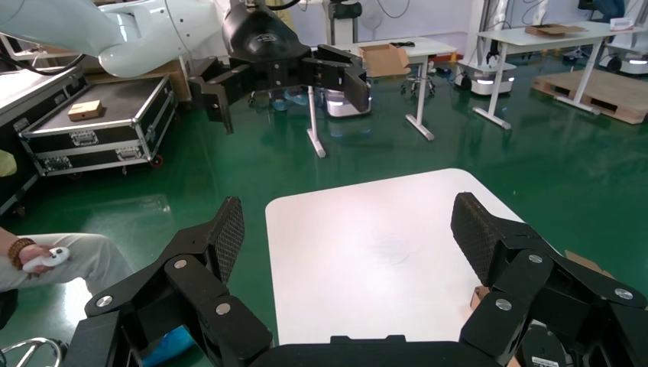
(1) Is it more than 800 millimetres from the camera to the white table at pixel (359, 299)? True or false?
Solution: false
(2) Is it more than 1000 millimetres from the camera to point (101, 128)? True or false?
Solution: true
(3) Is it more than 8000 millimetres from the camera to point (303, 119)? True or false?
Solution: false
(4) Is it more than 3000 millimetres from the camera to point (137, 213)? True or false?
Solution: false
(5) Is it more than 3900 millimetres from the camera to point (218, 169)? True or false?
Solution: false
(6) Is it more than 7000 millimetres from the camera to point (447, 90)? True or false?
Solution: false
